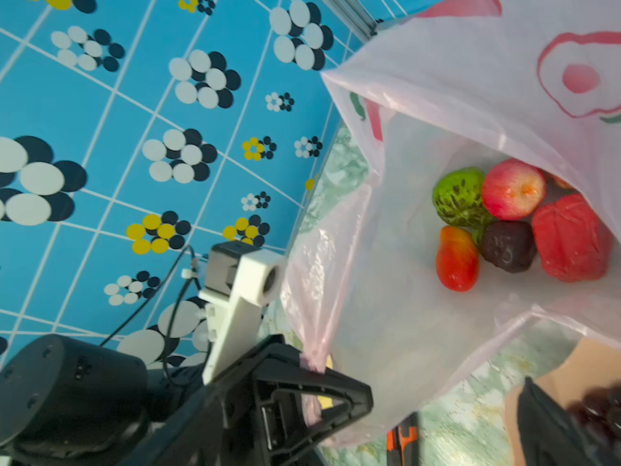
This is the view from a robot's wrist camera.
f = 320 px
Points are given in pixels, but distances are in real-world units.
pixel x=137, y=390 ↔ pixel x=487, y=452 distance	32.4 centimetres
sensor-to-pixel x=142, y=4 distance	55.2 centimetres
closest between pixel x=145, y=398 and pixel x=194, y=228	pixel x=145, y=398
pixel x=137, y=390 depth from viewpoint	25.2 centimetres
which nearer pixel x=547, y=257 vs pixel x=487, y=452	pixel x=547, y=257
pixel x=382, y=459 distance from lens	40.2 centimetres
